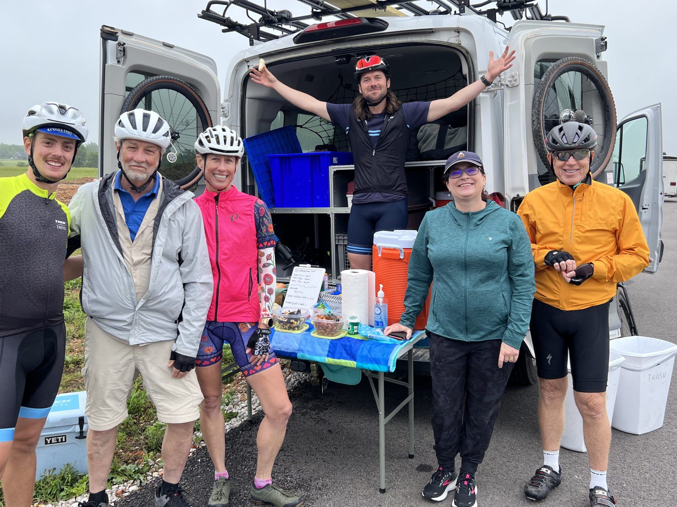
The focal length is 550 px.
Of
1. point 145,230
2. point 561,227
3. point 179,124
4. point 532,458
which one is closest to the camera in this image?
point 145,230

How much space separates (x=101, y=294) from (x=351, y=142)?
2.21 m

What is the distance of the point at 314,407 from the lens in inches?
172

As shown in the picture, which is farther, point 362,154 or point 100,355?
point 362,154

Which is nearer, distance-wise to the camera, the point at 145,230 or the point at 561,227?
the point at 145,230

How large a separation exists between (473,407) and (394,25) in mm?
2555

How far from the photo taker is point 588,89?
13.9 ft

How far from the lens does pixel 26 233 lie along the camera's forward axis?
218 cm

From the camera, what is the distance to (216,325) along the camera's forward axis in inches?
109

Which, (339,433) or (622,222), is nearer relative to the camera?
(622,222)

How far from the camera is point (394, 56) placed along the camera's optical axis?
5141mm

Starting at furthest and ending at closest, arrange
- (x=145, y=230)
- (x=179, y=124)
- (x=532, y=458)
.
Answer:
(x=179, y=124), (x=532, y=458), (x=145, y=230)

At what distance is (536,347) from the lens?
121 inches

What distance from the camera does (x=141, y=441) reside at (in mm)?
3715

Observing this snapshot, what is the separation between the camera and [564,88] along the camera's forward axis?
399cm

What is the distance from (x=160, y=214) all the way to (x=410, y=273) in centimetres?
142

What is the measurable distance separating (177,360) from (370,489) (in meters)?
1.42

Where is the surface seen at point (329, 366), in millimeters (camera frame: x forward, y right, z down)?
(3399, -61, 692)

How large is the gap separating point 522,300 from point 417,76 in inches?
161

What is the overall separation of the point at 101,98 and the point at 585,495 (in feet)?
12.5

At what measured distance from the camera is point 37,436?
2414mm

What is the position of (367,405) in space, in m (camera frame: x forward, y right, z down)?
(4.41, 0.22, 1.20)

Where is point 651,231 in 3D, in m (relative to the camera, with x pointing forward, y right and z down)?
(4.93, 2.68, -0.19)
